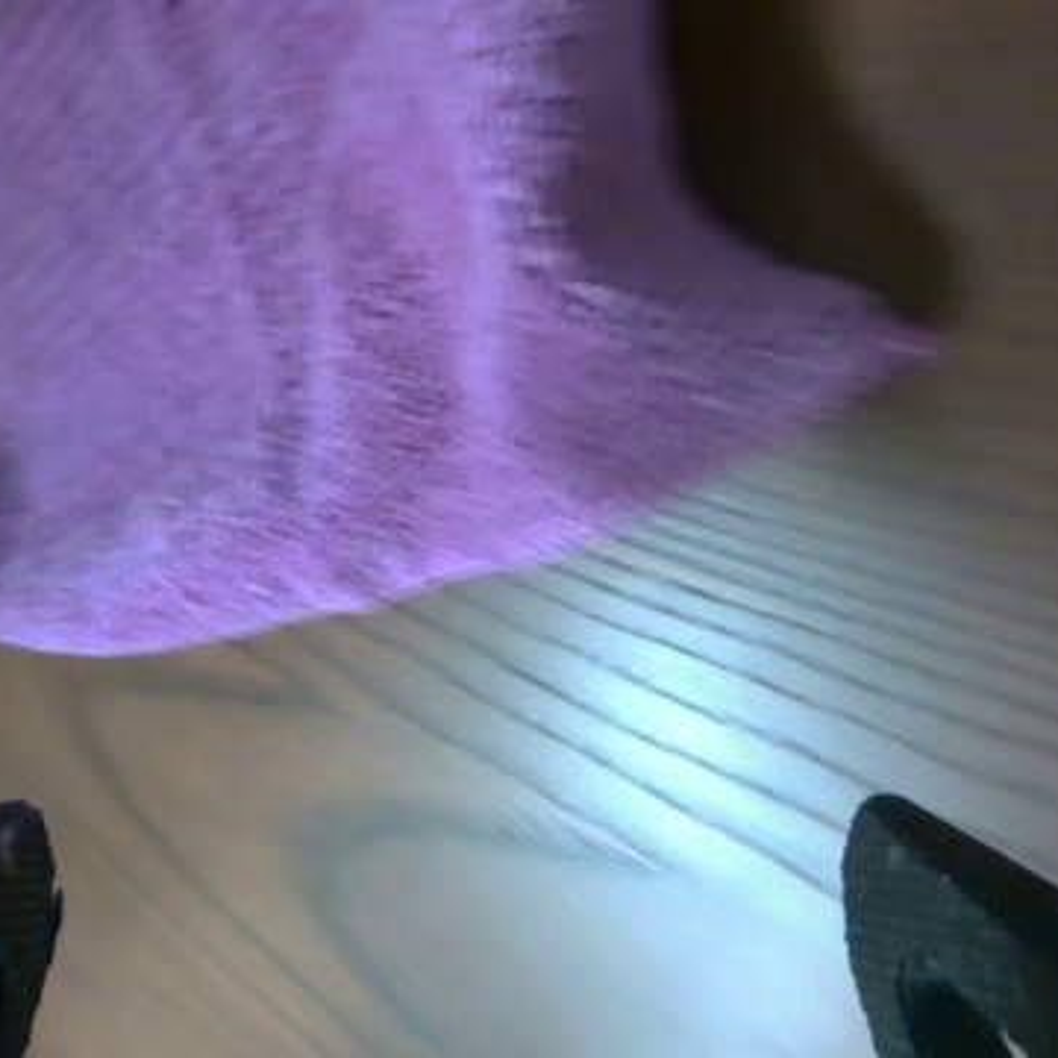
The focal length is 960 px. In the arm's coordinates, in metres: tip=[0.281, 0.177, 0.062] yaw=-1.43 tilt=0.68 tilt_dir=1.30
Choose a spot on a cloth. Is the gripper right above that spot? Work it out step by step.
Cloth: at (330, 321)
Spot straight below the gripper: (714, 677)
Gap right in the picture: about -0.074 m
Gap up in the picture: about 0.057 m
Picture right, in the arm's axes = (cos(yaw), sin(yaw)) = (cos(-1.43), sin(-1.43)) = (0.140, -0.990)
Picture up, in the arm's axes = (-sin(yaw), cos(yaw)) = (0.990, 0.140)
Move = gap right * picture right + gap up * picture up = -0.074 * (0.140, -0.990) + 0.057 * (0.990, 0.140) = (0.046, 0.081) m
New position = tip + move = (0.281, 0.177) + (0.046, 0.081) = (0.327, 0.258) m
Length of the move = sqrt(0.046^2 + 0.081^2) = 0.093 m
Lined up (within 0.02 m)? 0.093 >= 0.02, so no
